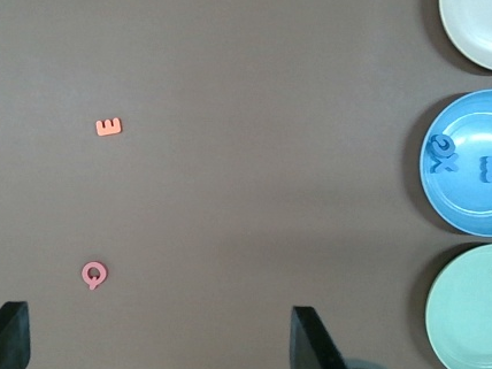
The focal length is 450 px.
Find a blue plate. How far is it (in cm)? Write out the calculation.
Pixel: (487, 147)
Endpoints: (486, 90), (486, 236)
Apparent size = 236 - 90 = 146 px
Actual size ~ 19.7 cm
Depth = focal length * actual size / apparent size = 450 * 19.7 / 146 = 60.7 cm
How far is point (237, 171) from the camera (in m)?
0.615
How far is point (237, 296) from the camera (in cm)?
62.1
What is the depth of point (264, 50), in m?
0.610
